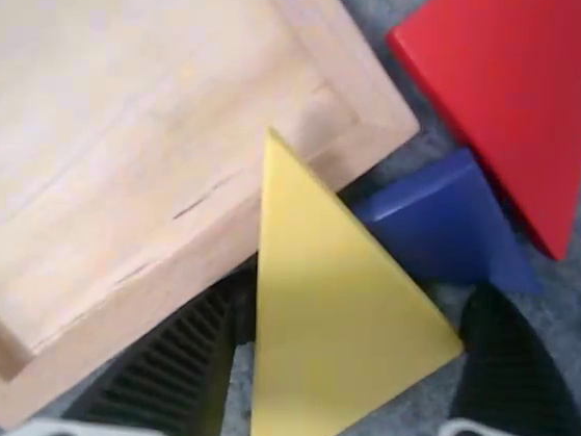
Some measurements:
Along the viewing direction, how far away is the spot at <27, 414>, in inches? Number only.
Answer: 4.7
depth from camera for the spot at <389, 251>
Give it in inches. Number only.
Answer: 4.6
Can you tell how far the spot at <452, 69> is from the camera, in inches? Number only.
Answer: 4.2
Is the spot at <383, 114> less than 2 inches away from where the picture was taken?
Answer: No.
